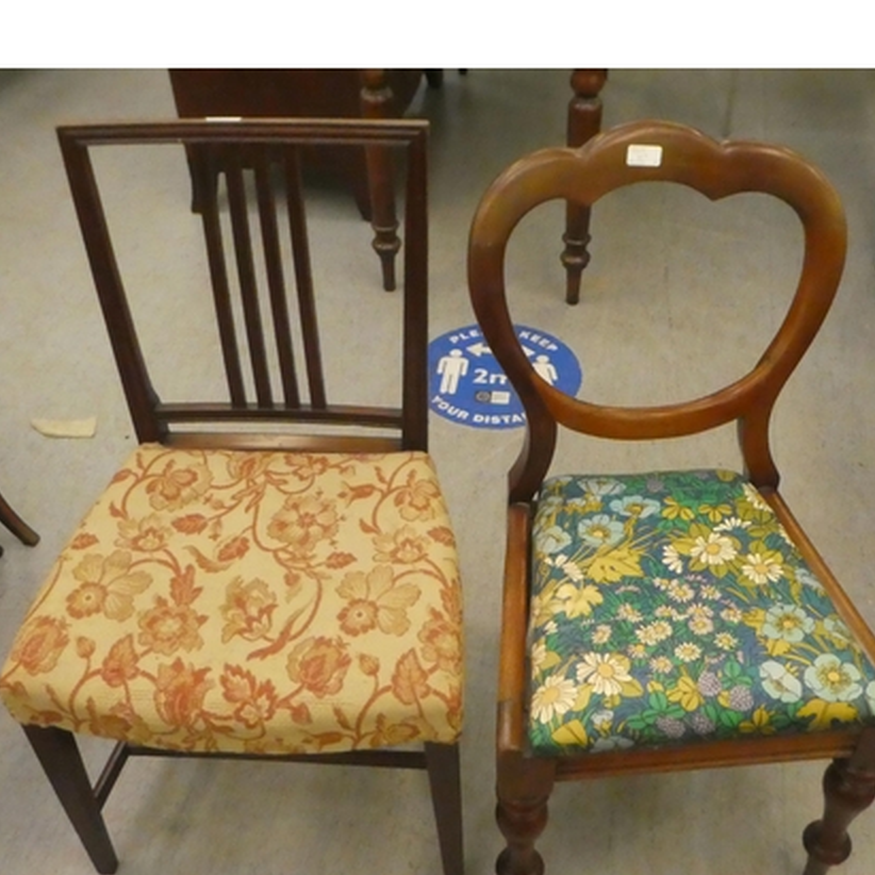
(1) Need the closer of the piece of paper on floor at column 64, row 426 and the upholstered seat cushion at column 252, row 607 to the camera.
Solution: The upholstered seat cushion
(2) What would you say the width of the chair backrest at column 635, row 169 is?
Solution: 0.40 m
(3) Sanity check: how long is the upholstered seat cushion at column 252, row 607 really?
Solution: 0.45 m
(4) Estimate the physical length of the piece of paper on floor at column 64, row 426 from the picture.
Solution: 0.10 m
